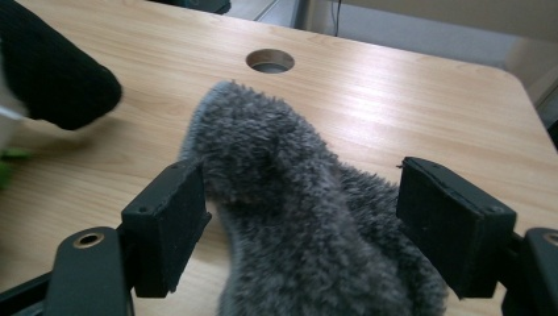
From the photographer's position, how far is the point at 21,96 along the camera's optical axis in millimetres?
154

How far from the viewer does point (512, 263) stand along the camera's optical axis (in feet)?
0.204

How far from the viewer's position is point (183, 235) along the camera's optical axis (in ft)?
0.259

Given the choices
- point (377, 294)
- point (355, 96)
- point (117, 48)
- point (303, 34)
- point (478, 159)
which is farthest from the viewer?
point (303, 34)

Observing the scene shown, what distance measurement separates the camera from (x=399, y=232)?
0.121 metres

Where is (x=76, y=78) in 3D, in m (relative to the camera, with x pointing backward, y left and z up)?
(-0.166, 0.118, 0.046)

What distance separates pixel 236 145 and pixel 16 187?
0.149 metres

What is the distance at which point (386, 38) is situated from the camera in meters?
1.556

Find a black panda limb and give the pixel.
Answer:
[57,73]

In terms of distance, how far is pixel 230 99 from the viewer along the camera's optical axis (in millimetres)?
130

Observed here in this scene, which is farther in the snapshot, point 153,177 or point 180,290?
point 153,177

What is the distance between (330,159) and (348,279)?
0.044 meters

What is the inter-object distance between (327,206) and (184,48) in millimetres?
260

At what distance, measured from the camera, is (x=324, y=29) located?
150.9 centimetres

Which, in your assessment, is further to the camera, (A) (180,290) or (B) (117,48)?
(B) (117,48)

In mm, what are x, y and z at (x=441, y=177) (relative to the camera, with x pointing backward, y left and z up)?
(-80, -46, -5)

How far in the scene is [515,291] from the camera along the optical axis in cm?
6.1

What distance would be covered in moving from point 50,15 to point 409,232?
43.7 centimetres
